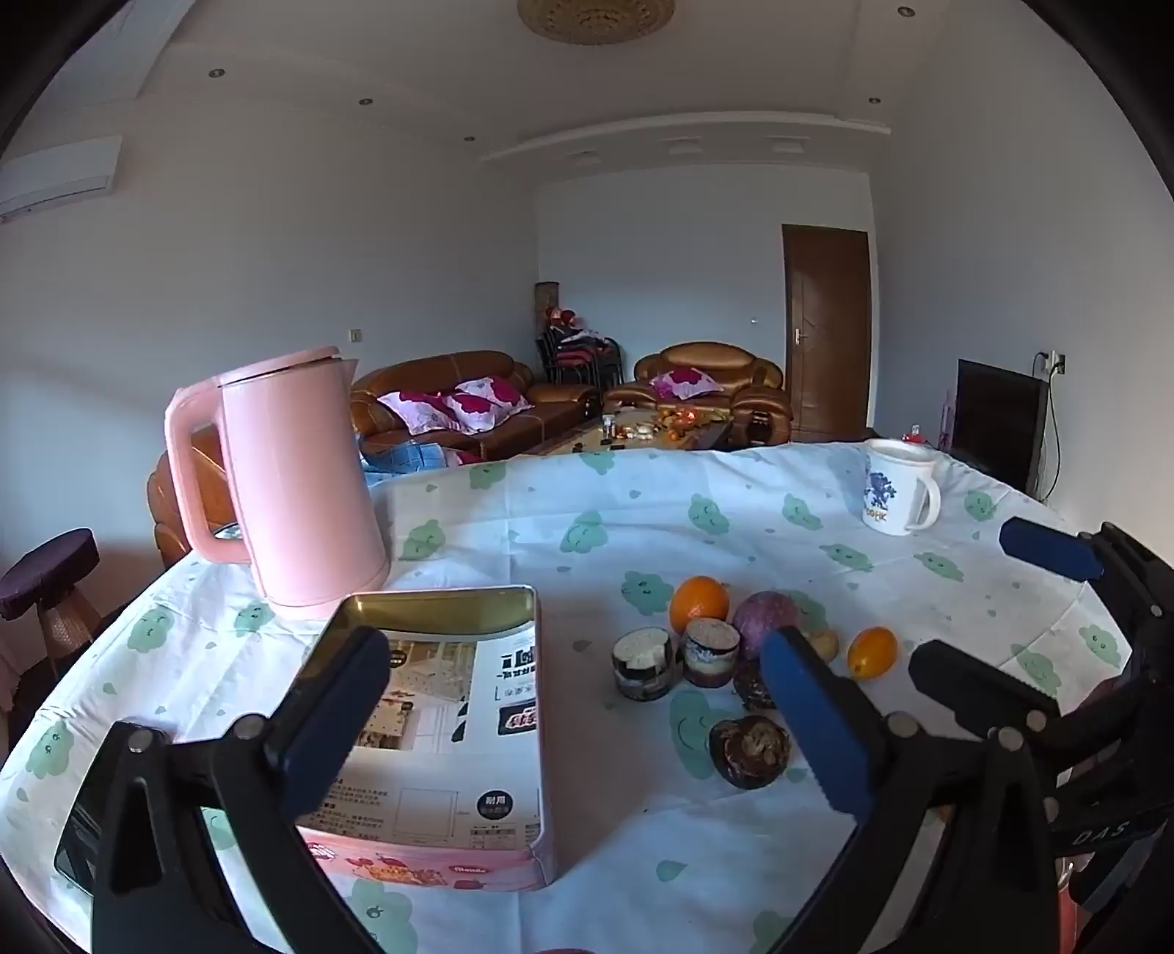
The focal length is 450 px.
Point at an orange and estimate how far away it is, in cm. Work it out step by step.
Position in the image: (698, 597)
Endpoints: (669, 611), (726, 592)
Span in pixels = √((726 - 669)² + (611 - 592)²) = 60 px
Actual span ≈ 4.2 cm
Depth = focal length × actual span / span in pixels = 450 × 4.2 / 60 = 31.5 cm
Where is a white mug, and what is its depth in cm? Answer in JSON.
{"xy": [899, 478], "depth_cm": 40.5}
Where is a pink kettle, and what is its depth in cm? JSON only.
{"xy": [312, 541], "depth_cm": 33.6}
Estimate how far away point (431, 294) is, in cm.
314.4
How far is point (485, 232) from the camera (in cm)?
357.9
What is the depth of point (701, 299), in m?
3.927
